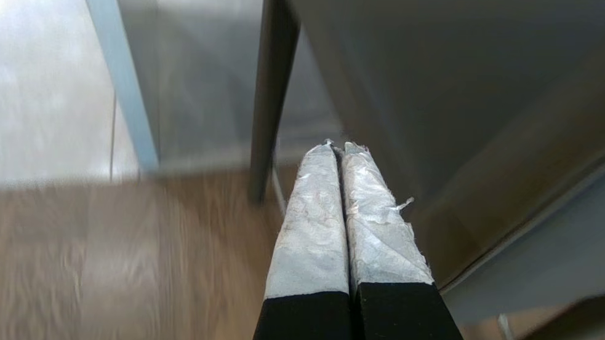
The spot at x=176, y=122 has a depth from the camera of 965 mm.
The distance separating the spot at x=215, y=167 and the wood floor at pixel x=60, y=283 is roughly 380 mm.
The Euclidean distance from the spot at x=176, y=122 to the spot at x=482, y=200 measures 901 mm.
Ranking the spot at x=215, y=167 and the wood floor at pixel x=60, y=283 by depth, the farther comes out as the spot at x=215, y=167.
Measured from the camera, the spot at x=463, y=196 is 170 mm away.
